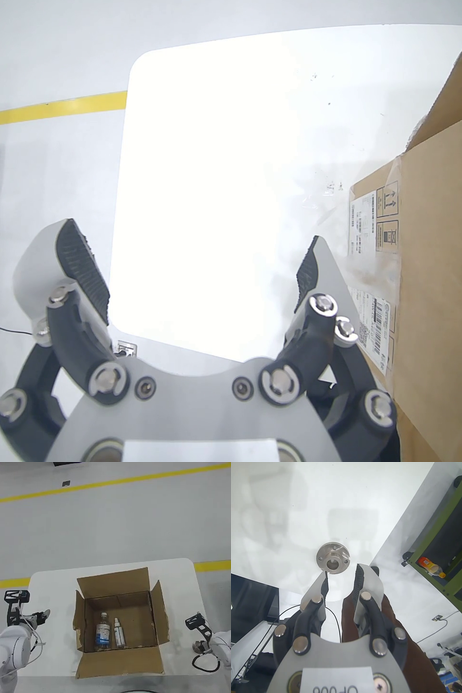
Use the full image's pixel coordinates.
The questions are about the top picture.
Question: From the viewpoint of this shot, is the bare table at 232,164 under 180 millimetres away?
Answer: No.

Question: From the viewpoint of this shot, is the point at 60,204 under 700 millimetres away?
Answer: No.

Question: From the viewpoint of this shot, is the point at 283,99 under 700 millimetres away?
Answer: Yes.

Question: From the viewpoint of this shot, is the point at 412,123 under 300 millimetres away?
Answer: No.

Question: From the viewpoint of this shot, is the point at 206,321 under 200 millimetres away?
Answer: No.

